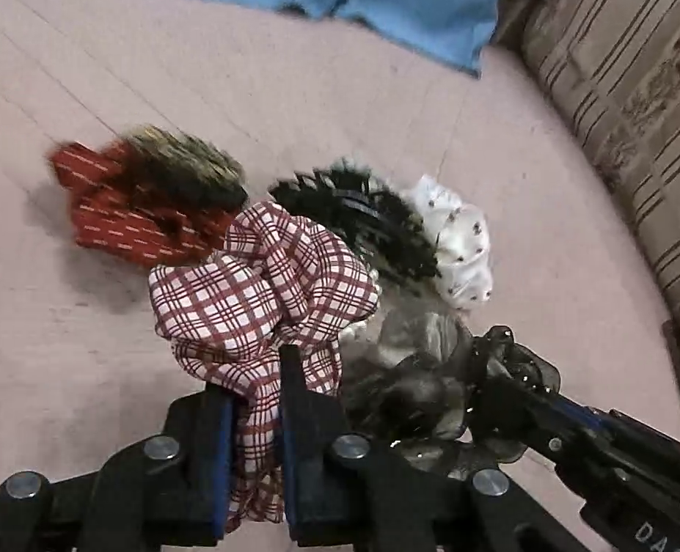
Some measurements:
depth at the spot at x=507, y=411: 0.167 m
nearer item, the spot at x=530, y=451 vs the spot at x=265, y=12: the spot at x=530, y=451
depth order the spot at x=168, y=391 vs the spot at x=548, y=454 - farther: the spot at x=168, y=391
